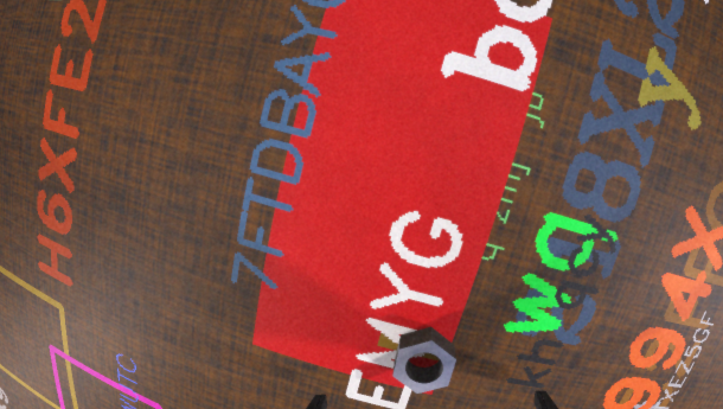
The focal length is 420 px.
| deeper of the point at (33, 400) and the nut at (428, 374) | The point at (33, 400). |
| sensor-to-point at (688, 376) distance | 13 cm. |
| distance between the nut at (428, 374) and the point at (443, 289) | 3 cm. |
